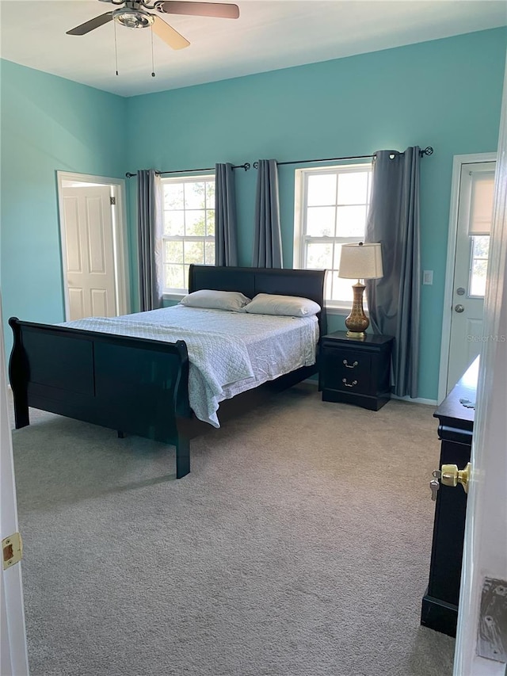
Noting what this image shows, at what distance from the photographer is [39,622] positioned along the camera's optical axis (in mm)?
1861

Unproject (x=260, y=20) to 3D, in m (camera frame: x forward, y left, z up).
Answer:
(3.62, -0.05, 2.31)

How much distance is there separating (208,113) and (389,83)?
1.90m

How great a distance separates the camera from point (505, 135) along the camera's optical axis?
0.64 m

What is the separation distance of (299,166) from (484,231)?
180cm

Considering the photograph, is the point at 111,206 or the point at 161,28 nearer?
the point at 161,28

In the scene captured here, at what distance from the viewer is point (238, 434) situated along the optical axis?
3.71m

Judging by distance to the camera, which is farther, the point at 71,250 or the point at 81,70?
the point at 71,250

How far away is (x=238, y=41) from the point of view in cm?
403

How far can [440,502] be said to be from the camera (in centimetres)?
176

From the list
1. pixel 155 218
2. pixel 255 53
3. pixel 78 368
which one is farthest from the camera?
pixel 155 218

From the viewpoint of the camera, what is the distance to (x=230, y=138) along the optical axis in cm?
512

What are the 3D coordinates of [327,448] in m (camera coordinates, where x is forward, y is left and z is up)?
(3.45, -0.51, -0.77)

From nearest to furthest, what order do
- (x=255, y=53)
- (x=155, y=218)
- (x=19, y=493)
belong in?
(x=19, y=493) < (x=255, y=53) < (x=155, y=218)

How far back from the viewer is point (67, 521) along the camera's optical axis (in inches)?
100

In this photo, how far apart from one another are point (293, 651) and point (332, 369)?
112 inches

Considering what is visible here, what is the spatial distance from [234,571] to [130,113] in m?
5.27

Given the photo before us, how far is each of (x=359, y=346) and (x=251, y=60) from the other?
2.74 m

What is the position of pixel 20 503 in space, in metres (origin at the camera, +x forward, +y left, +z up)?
(2.71, 1.27, -0.90)

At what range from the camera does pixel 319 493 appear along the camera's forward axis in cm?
283

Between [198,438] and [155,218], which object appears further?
[155,218]

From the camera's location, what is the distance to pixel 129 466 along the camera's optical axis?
10.4ft

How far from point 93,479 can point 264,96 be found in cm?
386
